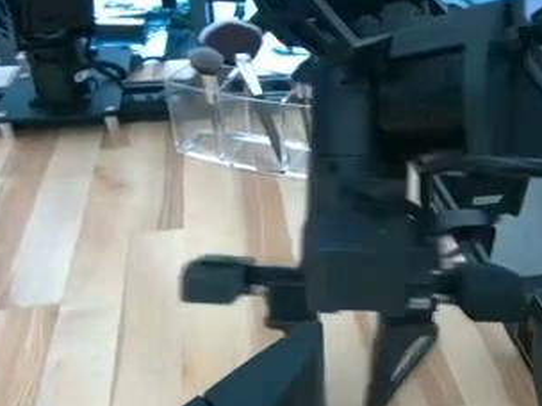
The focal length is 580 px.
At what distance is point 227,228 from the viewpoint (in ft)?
1.74

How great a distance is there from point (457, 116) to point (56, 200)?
17.32 inches

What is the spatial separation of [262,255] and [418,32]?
0.28 meters

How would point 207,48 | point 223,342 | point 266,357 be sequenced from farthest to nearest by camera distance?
point 207,48 → point 223,342 → point 266,357

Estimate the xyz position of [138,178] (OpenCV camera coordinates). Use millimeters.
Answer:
(-127, -22, 608)

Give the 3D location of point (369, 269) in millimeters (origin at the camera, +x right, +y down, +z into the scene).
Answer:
(44, 30, 252)

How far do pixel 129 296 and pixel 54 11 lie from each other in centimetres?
32.5

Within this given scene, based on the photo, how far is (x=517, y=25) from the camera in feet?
0.77

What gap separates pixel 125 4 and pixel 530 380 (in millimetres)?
3269

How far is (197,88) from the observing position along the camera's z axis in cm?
59.6

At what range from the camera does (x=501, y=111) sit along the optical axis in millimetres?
233

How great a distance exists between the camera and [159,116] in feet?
2.35

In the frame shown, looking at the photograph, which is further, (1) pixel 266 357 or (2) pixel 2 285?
(2) pixel 2 285

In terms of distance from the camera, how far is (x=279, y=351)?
90 mm

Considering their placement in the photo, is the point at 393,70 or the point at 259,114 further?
the point at 259,114

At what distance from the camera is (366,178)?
270mm

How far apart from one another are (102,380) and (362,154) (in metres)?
0.24

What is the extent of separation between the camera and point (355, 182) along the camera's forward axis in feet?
0.89

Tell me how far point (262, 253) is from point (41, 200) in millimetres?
223

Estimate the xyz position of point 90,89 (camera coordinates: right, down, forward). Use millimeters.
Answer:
(-200, -127, 721)

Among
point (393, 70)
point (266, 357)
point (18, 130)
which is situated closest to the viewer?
point (266, 357)

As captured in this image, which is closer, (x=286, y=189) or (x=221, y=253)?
(x=221, y=253)

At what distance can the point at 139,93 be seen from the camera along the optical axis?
0.73 m
